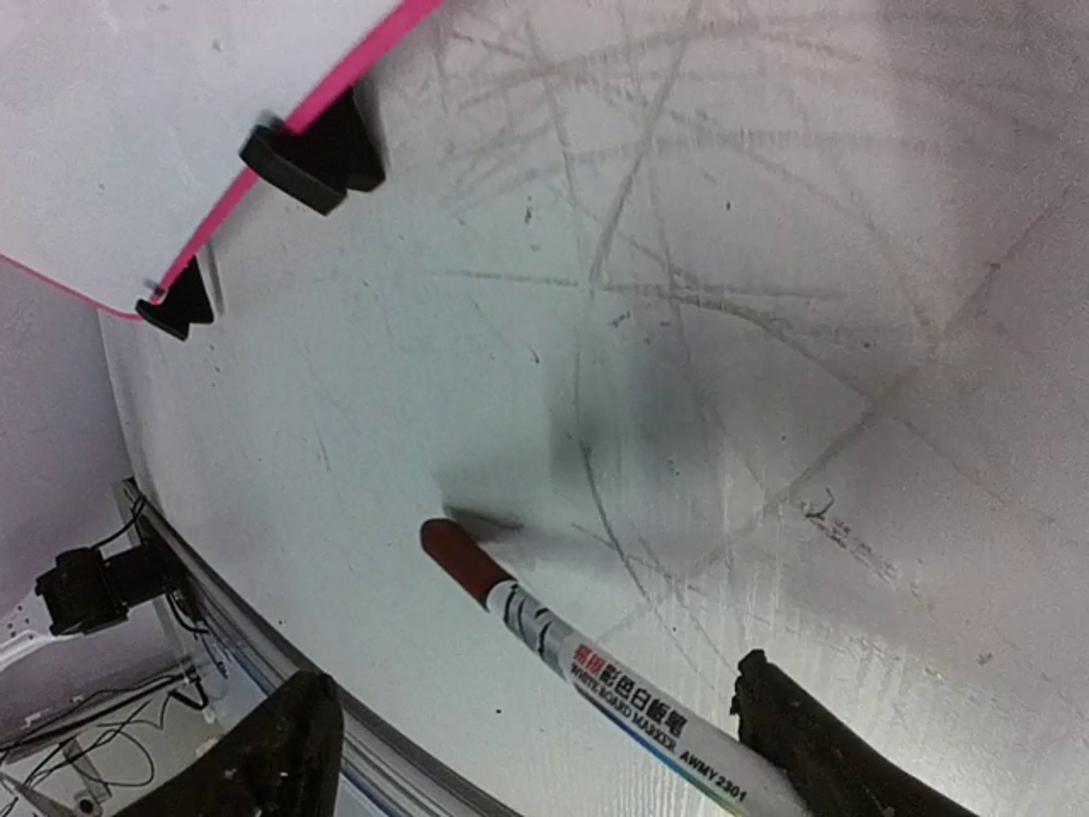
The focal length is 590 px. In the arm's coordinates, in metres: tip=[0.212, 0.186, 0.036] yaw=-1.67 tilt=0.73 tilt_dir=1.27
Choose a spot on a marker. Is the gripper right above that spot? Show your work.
Marker: pixel (596, 662)
Spot straight below the gripper: (594, 661)
Gap right in the picture ≈ 0.000 m
Gap up in the picture ≈ -0.001 m
Picture right, in the arm's axes = (cos(yaw), sin(yaw)) = (cos(-1.67), sin(-1.67)) = (-0.099, -0.995)
Picture up, in the arm's axes = (-sin(yaw), cos(yaw)) = (0.995, -0.099)
Move = gap right * picture right + gap up * picture up = 0.000 * (-0.099, -0.995) + (-0.001) * (0.995, -0.099) = (-0.001, 0.000) m
Target = tip + move = (0.212, 0.186) + (-0.001, 0.000) = (0.211, 0.186) m
Length of the move = sqrt((-0.001)^2 + 0.000^2) = 0.001 m
Lined up (within 0.02 m)? 0.001 < 0.02, so yes
